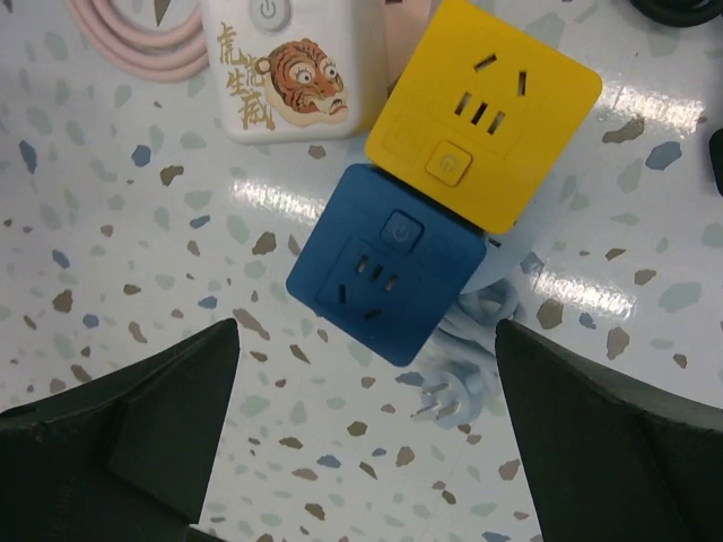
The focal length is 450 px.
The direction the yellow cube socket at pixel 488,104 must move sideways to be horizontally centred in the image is left.
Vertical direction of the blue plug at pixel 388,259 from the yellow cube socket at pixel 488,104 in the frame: down
